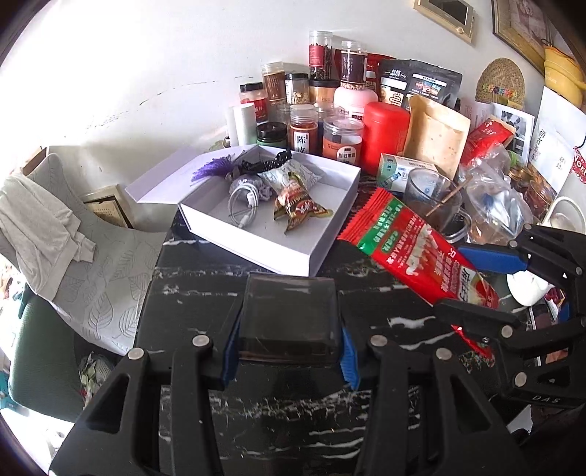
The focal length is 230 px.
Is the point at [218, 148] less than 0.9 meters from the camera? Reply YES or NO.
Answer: YES
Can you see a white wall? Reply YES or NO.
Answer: YES
